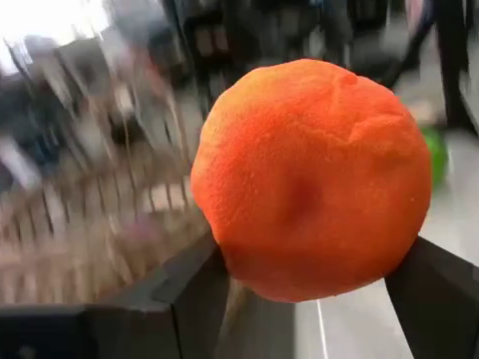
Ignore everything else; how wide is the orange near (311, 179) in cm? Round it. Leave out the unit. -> 6
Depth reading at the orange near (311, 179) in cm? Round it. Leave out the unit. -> 8
